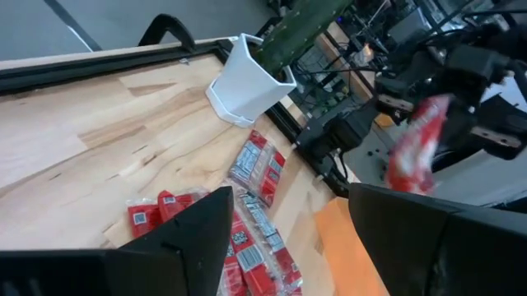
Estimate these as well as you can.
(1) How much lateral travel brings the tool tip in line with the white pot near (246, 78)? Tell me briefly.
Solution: 4.8 cm to the left, approximately.
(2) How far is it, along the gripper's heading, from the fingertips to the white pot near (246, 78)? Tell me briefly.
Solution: About 42.3 cm.
